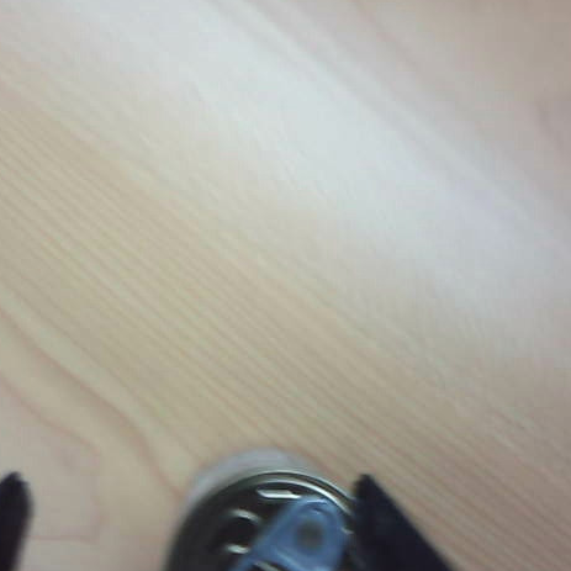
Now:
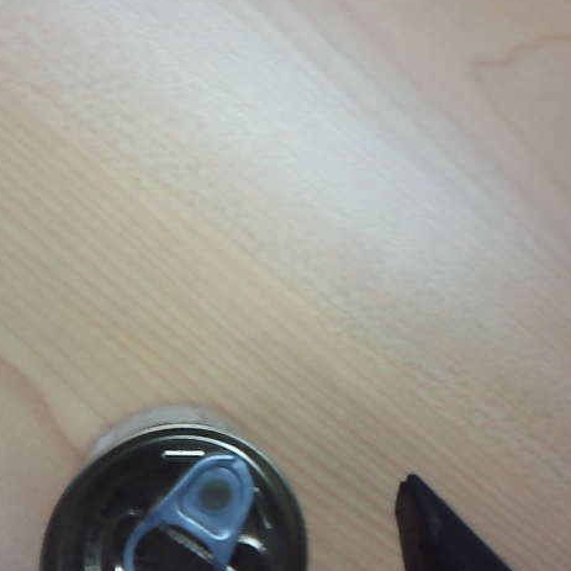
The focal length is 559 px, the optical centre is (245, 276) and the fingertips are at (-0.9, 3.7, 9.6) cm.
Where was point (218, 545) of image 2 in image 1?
out of view
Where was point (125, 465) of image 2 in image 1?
[224, 506]
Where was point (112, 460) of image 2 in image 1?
[216, 502]
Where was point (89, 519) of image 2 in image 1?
[197, 556]
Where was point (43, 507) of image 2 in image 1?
[153, 544]
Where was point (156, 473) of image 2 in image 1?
[249, 512]
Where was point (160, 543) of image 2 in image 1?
out of view
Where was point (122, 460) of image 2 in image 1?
[223, 502]
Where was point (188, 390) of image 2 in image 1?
[272, 433]
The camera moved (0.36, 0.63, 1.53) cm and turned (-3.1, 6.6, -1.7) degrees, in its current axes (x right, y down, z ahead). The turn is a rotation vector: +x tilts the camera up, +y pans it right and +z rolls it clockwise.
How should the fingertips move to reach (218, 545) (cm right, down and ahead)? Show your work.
Match in image 1: out of view, so can't triangulate
Estimated depth: about 11.3 cm
Right of the camera = (x - centre x) * depth / focal length = (218 - 245) * 11.3 / 559 = -0.5 cm
Down from the camera = (y - centre y) * depth / focal length = (545 - 276) * 11.3 / 559 = 5.4 cm
Offset = (right, down, depth) - fingertips = (-0.5, 5.4, 11.3) - (-0.9, 3.7, 9.6) = (0.4, 1.7, 1.7) cm
Would the fingertips close on that exact spot? no
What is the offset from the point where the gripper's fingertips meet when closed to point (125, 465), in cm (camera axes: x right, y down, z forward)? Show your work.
Match in image 1: (224, 506)
Lens distortion: small
Corrected for the turn = (224, 506) rotated by (3.1, -6.6, 1.7) degrees = (154, 472)
Parallax in x = 154 - 125 = 29 px
Pixels from centre = 154 - 245 = -91 px
Depth = (focal length * move right - pixels from centre * move ahead) / parallax = (559 * 0.36 - (-91) * 1.53) / 29 = (201.24 - (-139.23)) / 29 = 340.47 / 29 = 11.7 cm
Right of the camera = (x - centre x) * depth / focal length = (125 - 245) * 11.7 / 559 = -2.5 cm
Down from the camera = (y - centre y) * depth / focal length = (465 - 276) * 11.7 / 559 = 4.0 cm
Offset = (right, down, depth) - fingertips = (-2.5, 4.0, 11.7) - (-0.9, 3.7, 9.6) = (-1.6, 0.3, 2.1) cm
Would the fingertips close on that exact spot? no
